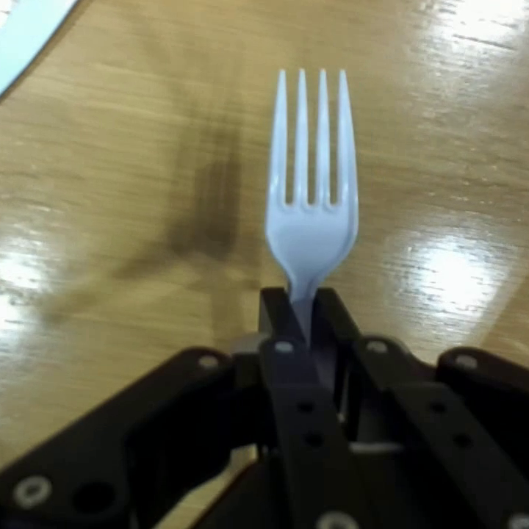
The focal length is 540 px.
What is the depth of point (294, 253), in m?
0.162
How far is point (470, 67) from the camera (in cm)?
17.9
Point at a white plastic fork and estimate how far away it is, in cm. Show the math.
Location: (313, 228)
Edge pixels: (266, 205), (358, 205)
Size in the image = 358 - 266 = 92 px
Physical size ~ 2.7 cm
Depth = focal length * physical size / size in the image = 540 * 2.7 / 92 = 15.8 cm
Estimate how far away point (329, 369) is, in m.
0.145
